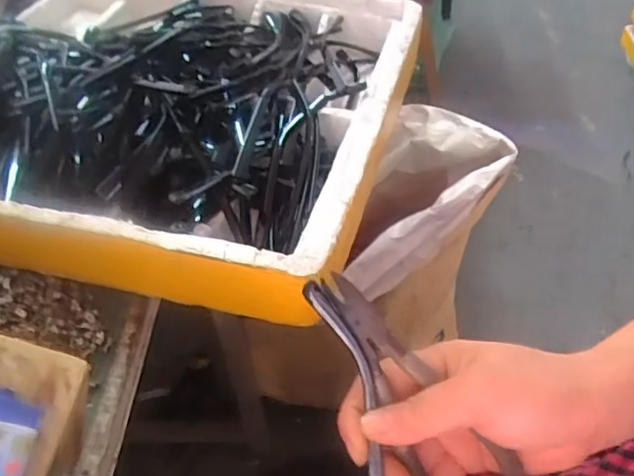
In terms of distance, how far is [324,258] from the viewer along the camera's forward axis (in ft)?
1.119

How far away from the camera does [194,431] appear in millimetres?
1036

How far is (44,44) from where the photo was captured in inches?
20.64

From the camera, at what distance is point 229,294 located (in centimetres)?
35.9

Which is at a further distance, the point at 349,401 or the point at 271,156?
the point at 271,156

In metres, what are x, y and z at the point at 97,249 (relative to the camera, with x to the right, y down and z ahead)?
(-0.129, 0.009, 0.365)

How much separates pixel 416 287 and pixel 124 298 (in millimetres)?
492

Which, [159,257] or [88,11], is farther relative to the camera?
[88,11]

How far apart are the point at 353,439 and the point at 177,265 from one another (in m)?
0.155

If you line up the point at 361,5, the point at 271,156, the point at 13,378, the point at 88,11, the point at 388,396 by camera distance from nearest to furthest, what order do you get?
the point at 13,378
the point at 388,396
the point at 271,156
the point at 361,5
the point at 88,11

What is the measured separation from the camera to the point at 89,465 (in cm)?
32.0

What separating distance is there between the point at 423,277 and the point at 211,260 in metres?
0.506

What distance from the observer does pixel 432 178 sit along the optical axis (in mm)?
891

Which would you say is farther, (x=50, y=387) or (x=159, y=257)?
(x=159, y=257)

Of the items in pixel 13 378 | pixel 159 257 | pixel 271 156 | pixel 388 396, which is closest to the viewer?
pixel 13 378

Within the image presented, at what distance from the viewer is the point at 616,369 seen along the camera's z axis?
25.7 cm

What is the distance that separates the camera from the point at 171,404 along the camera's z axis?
1.044 m

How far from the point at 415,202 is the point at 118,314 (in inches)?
24.69

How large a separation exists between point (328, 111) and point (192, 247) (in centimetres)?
17.9

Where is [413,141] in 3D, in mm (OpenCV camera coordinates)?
(131, -128, 787)

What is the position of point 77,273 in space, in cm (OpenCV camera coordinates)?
(-15.3, 2.5, 39.5)

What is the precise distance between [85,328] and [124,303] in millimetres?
29

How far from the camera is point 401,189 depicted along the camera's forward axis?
0.901m
